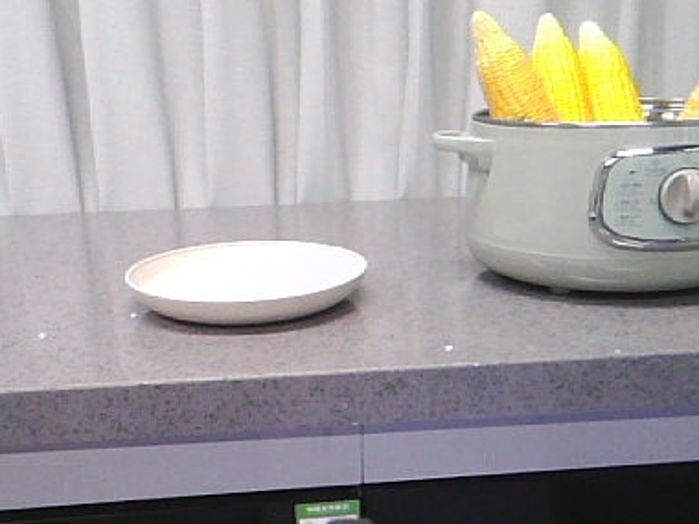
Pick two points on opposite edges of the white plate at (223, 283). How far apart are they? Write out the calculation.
Real size ≈ 18.3 cm
Edges: (127, 283), (357, 283)
Apparent size = 357 − 127 = 230 px
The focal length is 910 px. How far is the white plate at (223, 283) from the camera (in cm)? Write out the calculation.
Depth = focal length × real size ÷ apparent size = 910 × 18.3 ÷ 230 = 72.4 cm
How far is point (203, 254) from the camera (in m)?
0.818
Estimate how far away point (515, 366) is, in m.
0.594
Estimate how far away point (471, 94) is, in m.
1.166
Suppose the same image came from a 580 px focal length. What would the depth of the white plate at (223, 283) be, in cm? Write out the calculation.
Depth = focal length × real size ÷ apparent size = 580 × 18.3 ÷ 230 = 46.1 cm
